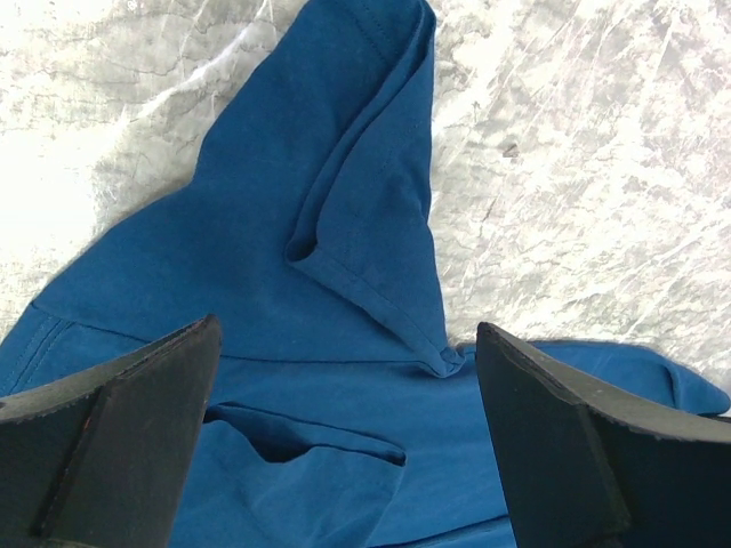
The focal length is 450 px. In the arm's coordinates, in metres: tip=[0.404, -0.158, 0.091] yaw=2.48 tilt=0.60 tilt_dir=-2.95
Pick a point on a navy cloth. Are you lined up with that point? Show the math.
Navy cloth: pixel (344, 436)
Spot straight below the gripper: (295, 262)
Error right in the picture ≈ 0.027 m
Error up in the picture ≈ -0.129 m
Picture right, in the arm's axes = (cos(yaw), sin(yaw)) = (cos(2.48), sin(2.48)) = (-0.789, 0.614)
Picture up, in the arm's axes = (-sin(yaw), cos(yaw)) = (-0.614, -0.789)
Move = error right × picture right + error up × picture up = 0.027 × (-0.789, 0.614) + (-0.129) × (-0.614, -0.789) = (0.058, 0.118) m
Goal = tip + move = (0.404, -0.158) + (0.058, 0.118) = (0.462, -0.040) m
Distance to move = √(0.058² + 0.118²) = 0.131 m
Lined up (within 0.02 m)? 0.131 ≥ 0.02, so no
